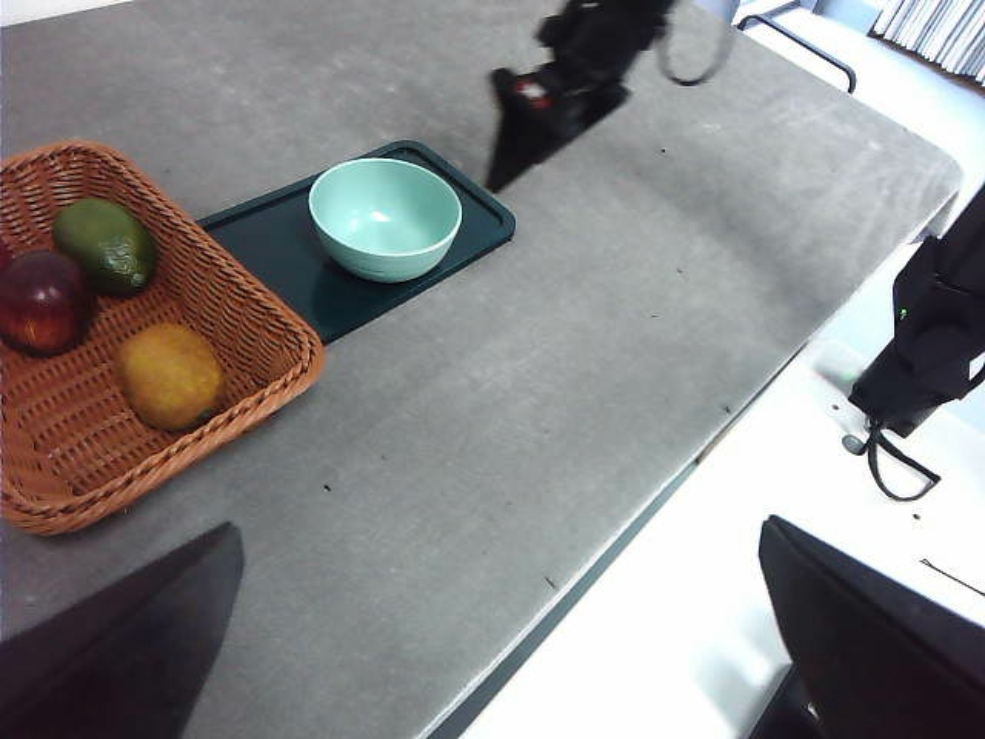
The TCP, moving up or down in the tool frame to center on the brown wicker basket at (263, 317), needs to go 59 millimetres down.
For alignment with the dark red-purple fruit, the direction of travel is left.
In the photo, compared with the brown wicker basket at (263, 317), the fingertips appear lower.
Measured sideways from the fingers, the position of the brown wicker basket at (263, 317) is 161 millimetres left.
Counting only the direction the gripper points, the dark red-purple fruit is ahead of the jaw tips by 321 millimetres.
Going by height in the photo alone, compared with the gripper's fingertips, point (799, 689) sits lower.
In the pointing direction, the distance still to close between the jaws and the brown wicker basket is 344 millimetres.
